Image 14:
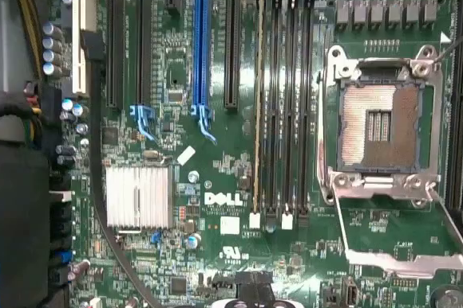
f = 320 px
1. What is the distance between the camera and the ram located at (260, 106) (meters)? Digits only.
0.208
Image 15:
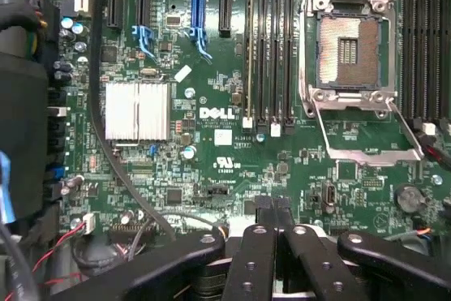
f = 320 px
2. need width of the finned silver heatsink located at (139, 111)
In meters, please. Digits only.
0.045
